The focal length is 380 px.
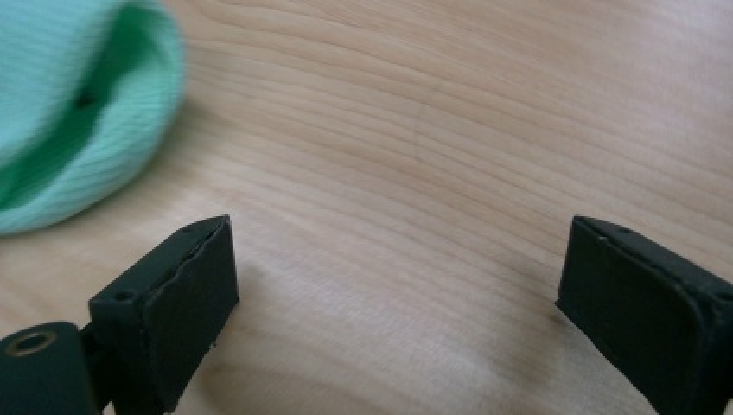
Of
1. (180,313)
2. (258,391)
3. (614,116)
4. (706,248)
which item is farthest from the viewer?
(614,116)

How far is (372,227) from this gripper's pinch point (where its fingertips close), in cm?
0.7

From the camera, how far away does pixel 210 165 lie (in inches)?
4.61

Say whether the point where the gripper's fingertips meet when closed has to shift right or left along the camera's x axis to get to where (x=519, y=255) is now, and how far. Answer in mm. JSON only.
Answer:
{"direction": "right", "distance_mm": 35}

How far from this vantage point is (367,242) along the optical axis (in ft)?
0.352

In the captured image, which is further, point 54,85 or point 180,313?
point 54,85

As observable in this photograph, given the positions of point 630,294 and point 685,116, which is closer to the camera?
point 630,294

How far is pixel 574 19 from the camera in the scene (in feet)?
0.519

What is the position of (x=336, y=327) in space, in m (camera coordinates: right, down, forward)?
(-0.008, 0.031, 0.096)

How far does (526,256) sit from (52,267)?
5.13 inches

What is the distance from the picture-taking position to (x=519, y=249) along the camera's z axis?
0.356 feet

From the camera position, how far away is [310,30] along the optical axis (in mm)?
147

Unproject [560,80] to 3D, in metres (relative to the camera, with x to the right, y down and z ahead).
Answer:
(0.074, -0.048, 0.141)

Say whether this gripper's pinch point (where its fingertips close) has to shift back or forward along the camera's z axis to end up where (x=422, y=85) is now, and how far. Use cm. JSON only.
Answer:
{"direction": "forward", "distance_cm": 2.4}

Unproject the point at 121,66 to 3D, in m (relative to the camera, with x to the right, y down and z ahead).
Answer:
(-0.072, -0.041, 0.110)

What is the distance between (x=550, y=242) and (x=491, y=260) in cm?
1.9

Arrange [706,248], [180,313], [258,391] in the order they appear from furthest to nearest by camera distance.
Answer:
1. [706,248]
2. [258,391]
3. [180,313]

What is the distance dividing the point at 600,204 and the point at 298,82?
0.109 m

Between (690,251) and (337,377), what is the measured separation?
0.109 meters

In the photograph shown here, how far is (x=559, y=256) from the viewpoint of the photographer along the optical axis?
0.355ft

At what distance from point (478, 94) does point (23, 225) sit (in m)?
0.144

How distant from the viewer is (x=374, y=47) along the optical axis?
0.145 metres

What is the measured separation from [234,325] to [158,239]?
34 millimetres

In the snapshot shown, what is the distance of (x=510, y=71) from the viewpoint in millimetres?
142

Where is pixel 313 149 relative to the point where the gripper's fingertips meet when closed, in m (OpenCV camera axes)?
(-0.026, -0.025, 0.009)

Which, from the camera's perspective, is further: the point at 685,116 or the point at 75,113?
the point at 685,116

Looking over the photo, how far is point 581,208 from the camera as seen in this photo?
0.116 meters
